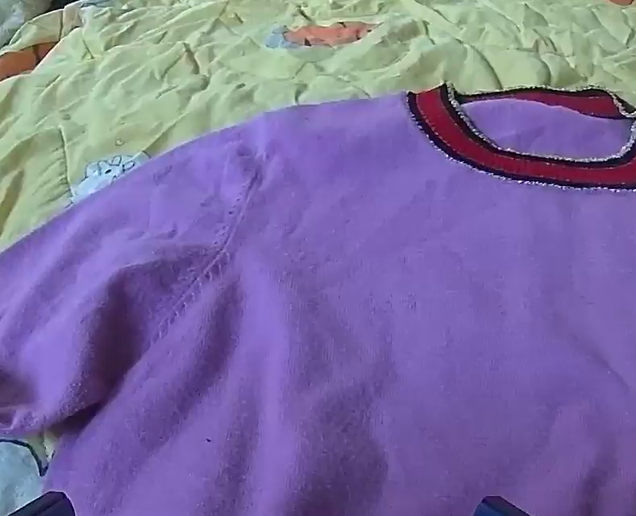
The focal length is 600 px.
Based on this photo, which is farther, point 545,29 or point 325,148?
point 545,29

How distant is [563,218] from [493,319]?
83 mm

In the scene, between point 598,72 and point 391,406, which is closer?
point 391,406

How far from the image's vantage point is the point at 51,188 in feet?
1.186

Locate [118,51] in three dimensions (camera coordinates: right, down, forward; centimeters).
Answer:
(-17.2, -18.9, 49.5)

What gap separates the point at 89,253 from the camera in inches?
11.92

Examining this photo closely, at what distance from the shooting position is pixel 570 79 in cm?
41.0

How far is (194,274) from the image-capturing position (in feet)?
0.920

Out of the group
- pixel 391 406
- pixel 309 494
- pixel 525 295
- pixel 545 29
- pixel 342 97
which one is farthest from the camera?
pixel 545 29

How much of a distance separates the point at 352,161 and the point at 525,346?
0.147 m

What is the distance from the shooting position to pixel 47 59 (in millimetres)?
537

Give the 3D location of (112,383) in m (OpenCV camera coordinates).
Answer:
(-0.087, 0.052, 0.240)

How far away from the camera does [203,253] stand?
11.41 inches

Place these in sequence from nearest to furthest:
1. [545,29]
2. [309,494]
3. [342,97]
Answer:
[309,494]
[342,97]
[545,29]

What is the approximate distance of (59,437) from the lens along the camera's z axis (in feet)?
0.741

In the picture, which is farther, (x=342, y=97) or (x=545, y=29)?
(x=545, y=29)

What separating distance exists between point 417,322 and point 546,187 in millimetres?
122

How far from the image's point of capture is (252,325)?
0.849 ft

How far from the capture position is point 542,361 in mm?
237

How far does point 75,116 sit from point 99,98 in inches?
1.04

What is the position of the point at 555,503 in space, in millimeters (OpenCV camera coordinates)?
(86, 83, 188)

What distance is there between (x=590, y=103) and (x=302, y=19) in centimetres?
26.3

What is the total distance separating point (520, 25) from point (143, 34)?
339 millimetres
